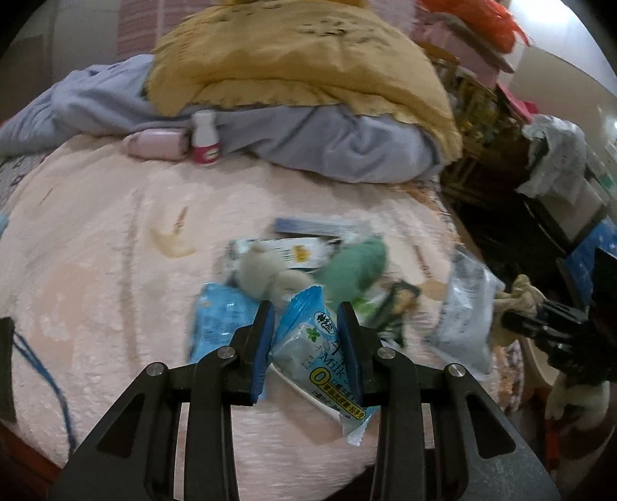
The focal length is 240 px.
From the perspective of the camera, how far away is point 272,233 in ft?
1.122

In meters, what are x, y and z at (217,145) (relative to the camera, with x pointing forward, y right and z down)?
(0.406, -0.175, -0.203)

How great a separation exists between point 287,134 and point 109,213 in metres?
0.334

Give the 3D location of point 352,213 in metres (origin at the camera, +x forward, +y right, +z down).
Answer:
(0.391, 0.073, -0.062)

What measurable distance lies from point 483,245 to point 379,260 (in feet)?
4.574

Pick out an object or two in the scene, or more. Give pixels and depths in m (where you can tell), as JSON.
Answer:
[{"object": "pink bedspread", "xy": [95, 246]}, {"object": "blue snack wrapper", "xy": [320, 355], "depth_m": 0.096}]

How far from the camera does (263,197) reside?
38.1 cm

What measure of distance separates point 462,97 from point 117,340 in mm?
1279

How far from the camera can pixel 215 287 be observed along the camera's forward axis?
0.248 metres

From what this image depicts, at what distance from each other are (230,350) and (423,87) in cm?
52.3

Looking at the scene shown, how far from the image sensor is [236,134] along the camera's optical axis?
0.397 metres

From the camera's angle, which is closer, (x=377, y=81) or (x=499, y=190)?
(x=377, y=81)

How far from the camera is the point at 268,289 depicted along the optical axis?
0.755 feet

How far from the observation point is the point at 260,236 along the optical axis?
0.334m

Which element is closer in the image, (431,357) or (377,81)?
(431,357)

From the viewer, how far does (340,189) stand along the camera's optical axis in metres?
0.433

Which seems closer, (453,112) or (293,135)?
(293,135)

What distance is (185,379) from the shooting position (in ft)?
0.210
